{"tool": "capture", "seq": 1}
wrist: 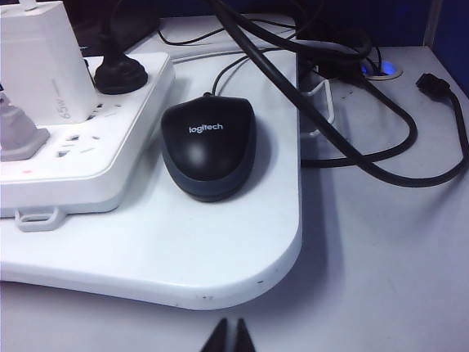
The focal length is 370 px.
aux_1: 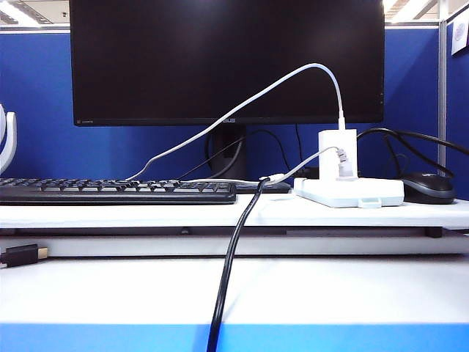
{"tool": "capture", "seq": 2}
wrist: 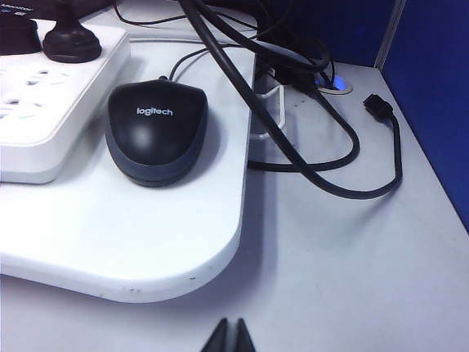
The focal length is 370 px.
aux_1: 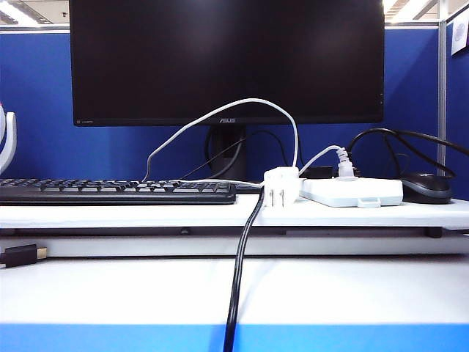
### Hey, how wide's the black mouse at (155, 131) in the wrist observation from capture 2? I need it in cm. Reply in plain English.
Approximately 5.7cm.

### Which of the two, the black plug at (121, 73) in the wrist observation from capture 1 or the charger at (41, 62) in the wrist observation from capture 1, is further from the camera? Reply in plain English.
The black plug is the farther one.

